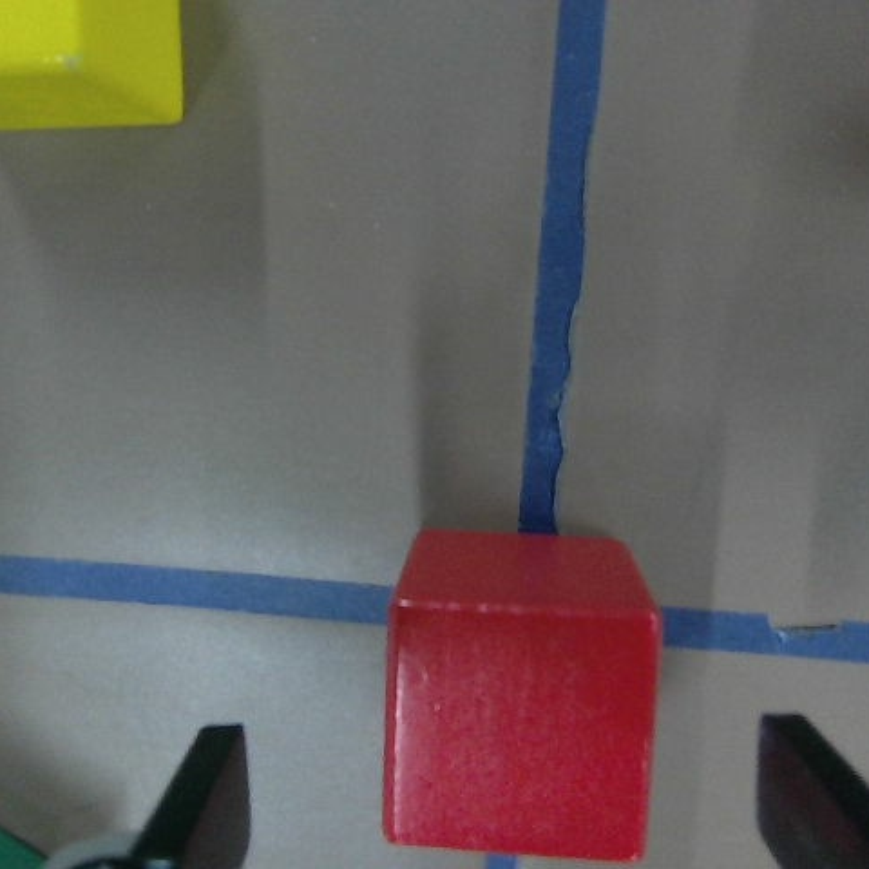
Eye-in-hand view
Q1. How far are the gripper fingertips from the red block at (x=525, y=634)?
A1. 2.4 cm

